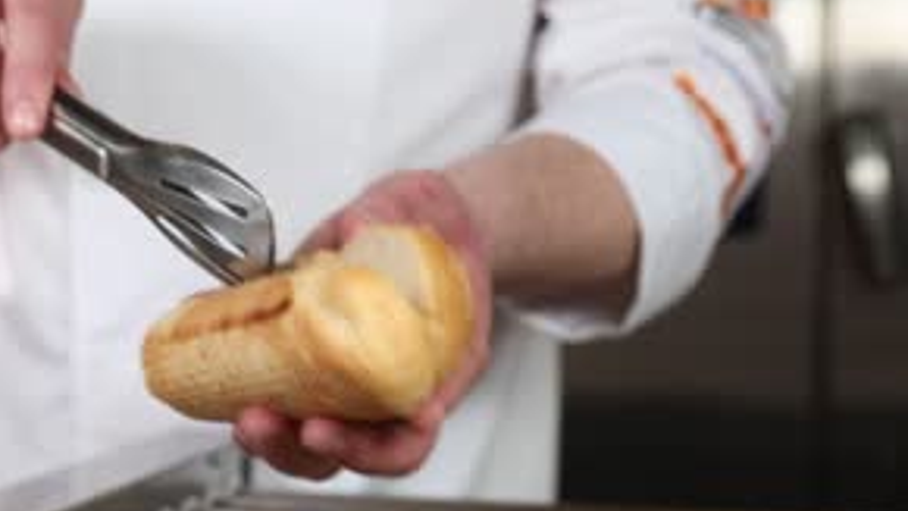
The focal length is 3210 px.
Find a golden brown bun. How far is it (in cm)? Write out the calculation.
Location: (320, 333)
Endpoints: (145, 377), (471, 299)
Apparent size = √((471 - 145)² + (377 - 299)²) = 335 px
True size ≈ 13.3 cm
Distance = focal length · true size / apparent size = 3210 · 13.3 / 335 = 127.4 cm
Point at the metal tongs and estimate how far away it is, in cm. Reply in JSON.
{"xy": [151, 177], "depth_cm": 135.1}
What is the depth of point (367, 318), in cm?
124.1
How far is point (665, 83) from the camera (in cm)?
172.8
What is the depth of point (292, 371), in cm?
127.1
